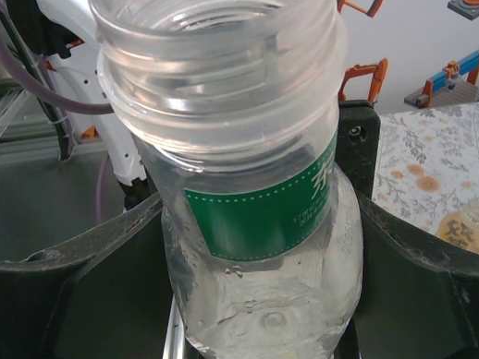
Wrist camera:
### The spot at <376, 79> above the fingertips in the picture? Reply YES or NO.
YES.

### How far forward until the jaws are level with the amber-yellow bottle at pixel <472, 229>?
The amber-yellow bottle at pixel <472, 229> is 8.6 centimetres ahead.

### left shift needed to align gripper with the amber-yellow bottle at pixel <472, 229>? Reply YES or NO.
NO

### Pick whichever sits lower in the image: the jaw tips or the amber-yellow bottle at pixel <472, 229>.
In the image, the amber-yellow bottle at pixel <472, 229> appears lower than the jaw tips.

